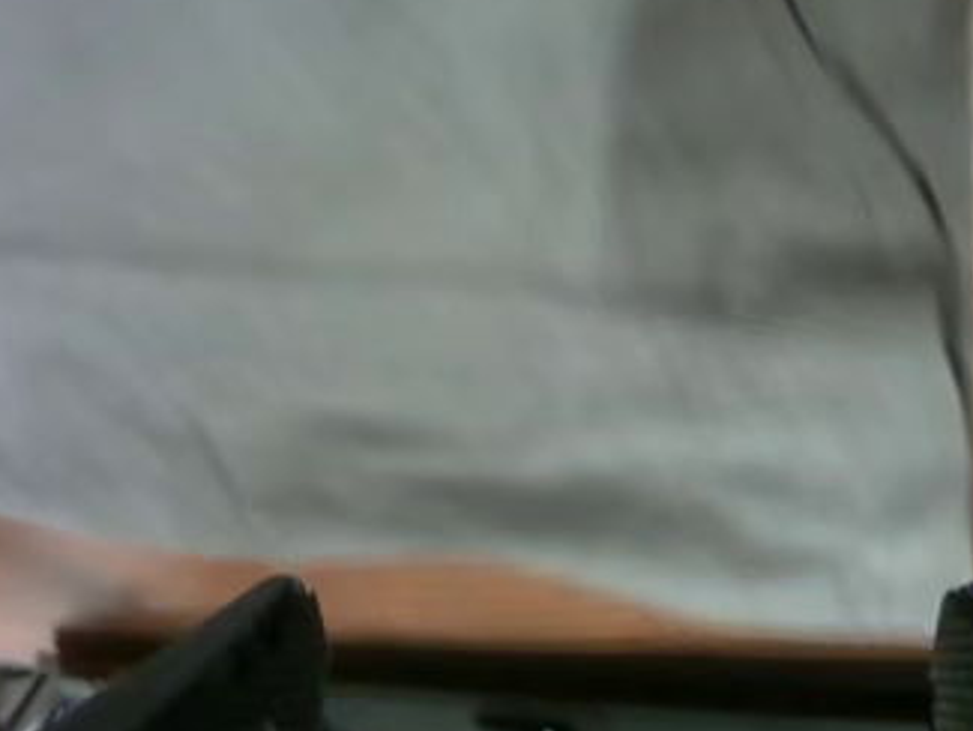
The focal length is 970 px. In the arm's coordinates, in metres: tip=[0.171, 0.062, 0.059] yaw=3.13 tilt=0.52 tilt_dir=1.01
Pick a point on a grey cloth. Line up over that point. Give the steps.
Grey cloth: pixel (297, 205)
Where the gripper would land: (769, 166)
Error right in the picture ≈ -0.085 m
Error up in the picture ≈ -0.034 m
Picture right, in the arm's axes = (cos(yaw), sin(yaw)) = (cos(3.13), sin(3.13)) = (-1.000, 0.012)
Picture up, in the arm's axes = (-sin(yaw), cos(yaw)) = (-0.012, -1.000)
Move = error right × picture right + error up × picture up = -0.085 × (-1.000, 0.012) + (-0.034) × (-0.012, -1.000) = (0.085, 0.033) m
Goal = tip + move = (0.171, 0.062) + (0.085, 0.033) = (0.256, 0.095) m
Length of the move = √(0.085² + 0.033²) = 0.091 m
Lined up to begin with (within 0.02 m)? 0.091 ≥ 0.02, so no
